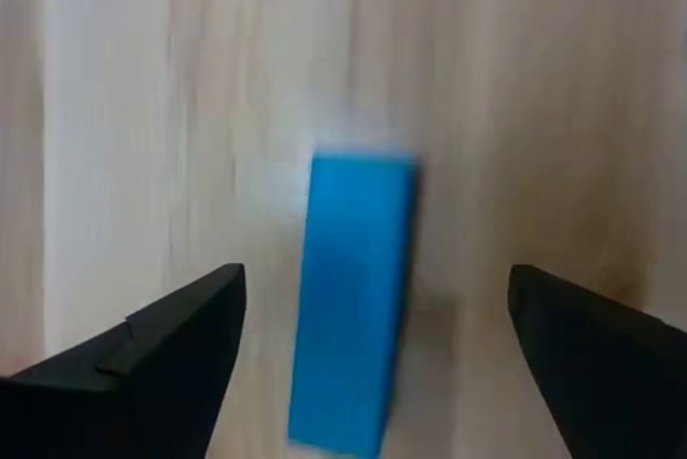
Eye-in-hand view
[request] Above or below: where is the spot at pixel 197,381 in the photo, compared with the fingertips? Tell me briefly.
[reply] In the photo, the spot at pixel 197,381 is below the fingertips.
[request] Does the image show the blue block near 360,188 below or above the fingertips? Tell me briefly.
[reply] In the image, the blue block near 360,188 is above the fingertips.
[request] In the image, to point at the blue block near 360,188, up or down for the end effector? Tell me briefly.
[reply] Up from the camera's view.
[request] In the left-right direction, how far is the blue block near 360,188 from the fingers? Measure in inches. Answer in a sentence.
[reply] It comes to 0.2 inches left.
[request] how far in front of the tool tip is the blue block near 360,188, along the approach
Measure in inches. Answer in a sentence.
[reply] That'd be 0.3 inches.
